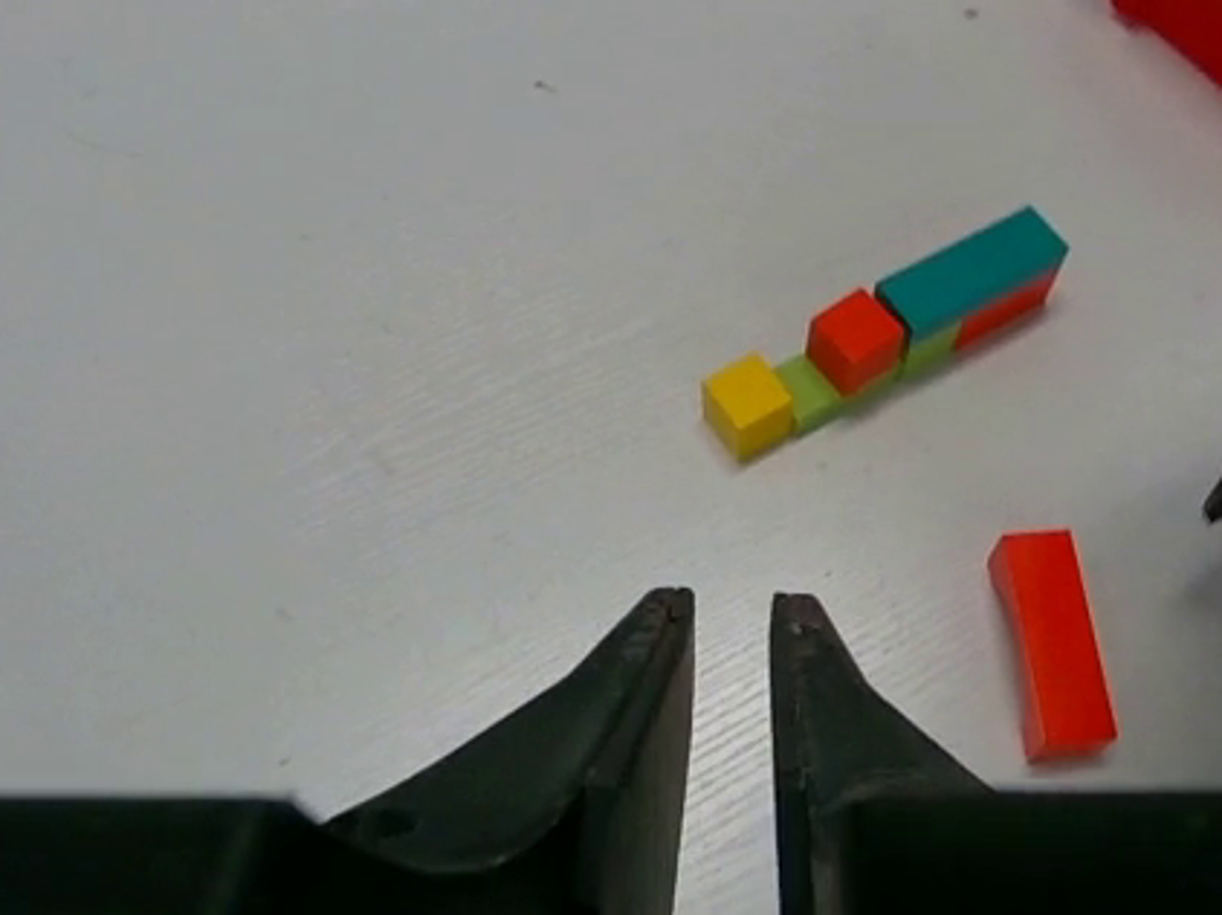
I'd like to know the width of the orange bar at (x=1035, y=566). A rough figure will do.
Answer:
about 3 centimeters
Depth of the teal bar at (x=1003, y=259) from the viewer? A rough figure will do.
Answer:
about 43 centimeters
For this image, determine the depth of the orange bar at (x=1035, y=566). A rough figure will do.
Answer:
about 39 centimeters
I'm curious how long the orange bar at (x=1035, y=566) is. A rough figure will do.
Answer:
about 8 centimeters
